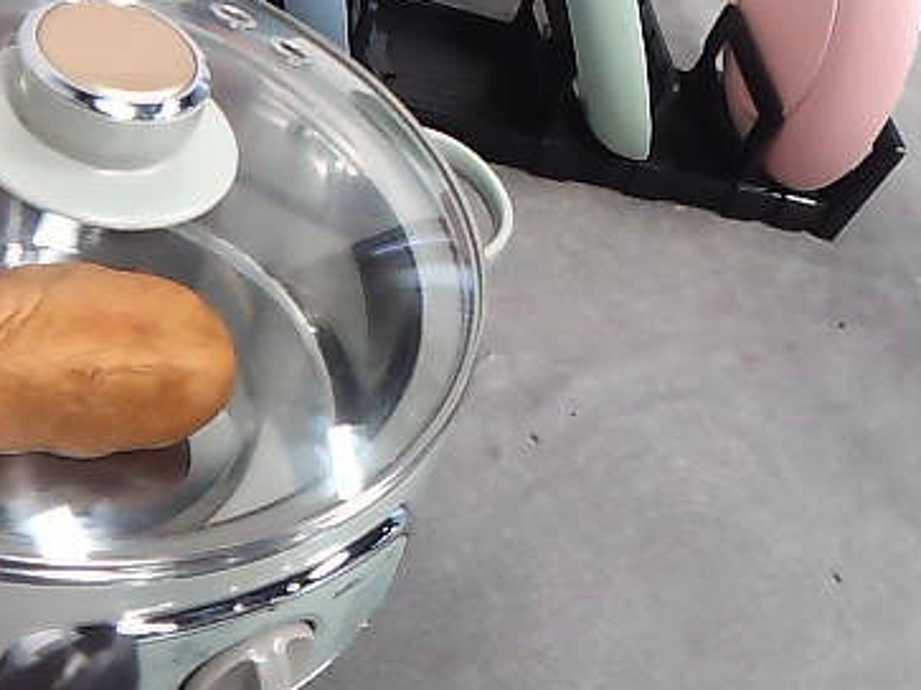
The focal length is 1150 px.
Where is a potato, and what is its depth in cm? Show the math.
Pixel: (84, 361)
Opposite edges: (72, 265), (72, 455)
Span in the image = 455 - 265 = 190 px
Actual span ≈ 6.0 cm
Distance from the camera = focal length * actual span / span in the image = 1150 * 6.0 / 190 = 36.3 cm
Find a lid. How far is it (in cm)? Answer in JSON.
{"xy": [338, 262], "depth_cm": 43.7}
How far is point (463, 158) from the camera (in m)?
0.45
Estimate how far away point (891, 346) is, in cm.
71.6
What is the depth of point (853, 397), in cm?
66.9
